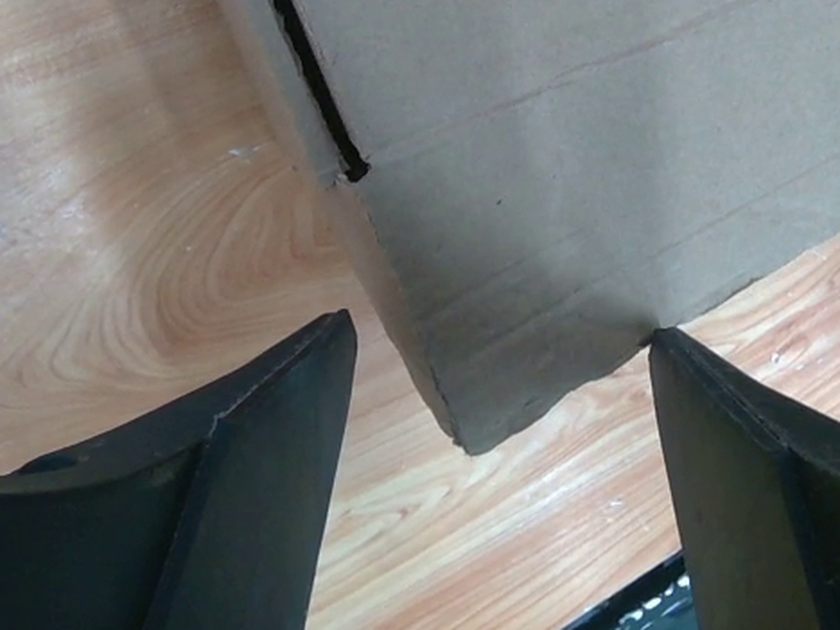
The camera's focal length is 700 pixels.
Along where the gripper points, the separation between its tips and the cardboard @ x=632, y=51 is 29 mm.
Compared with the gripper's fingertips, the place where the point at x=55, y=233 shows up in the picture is higher.
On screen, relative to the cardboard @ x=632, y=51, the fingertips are lower.
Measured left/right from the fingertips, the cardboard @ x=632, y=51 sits 24 mm right.
